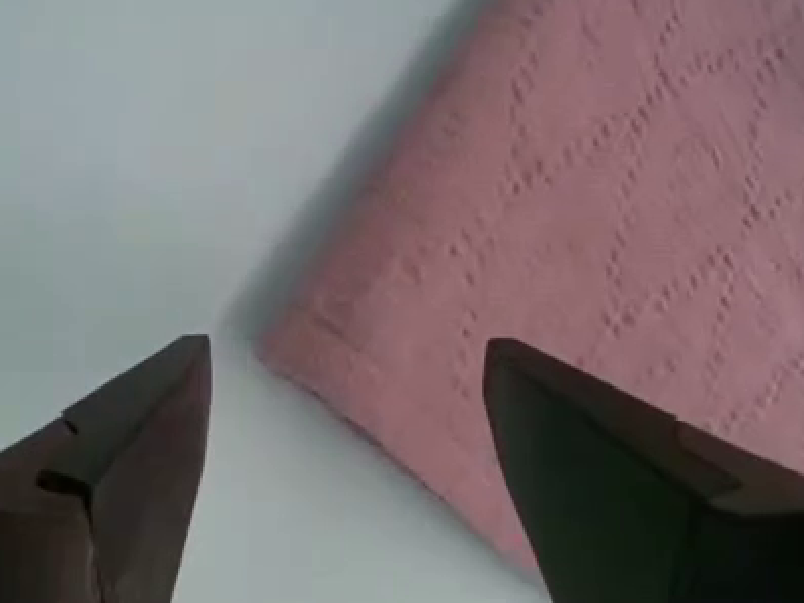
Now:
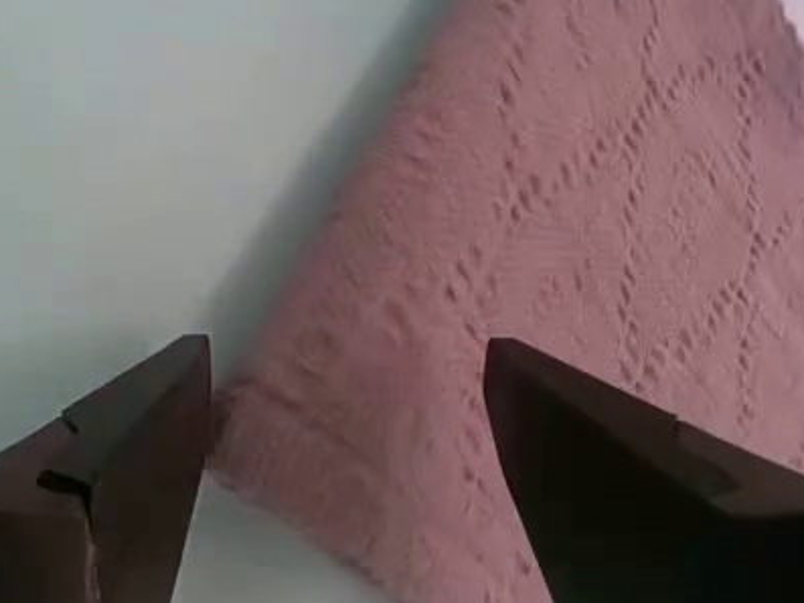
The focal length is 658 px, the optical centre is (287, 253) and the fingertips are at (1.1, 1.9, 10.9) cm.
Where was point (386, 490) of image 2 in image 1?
[394, 386]
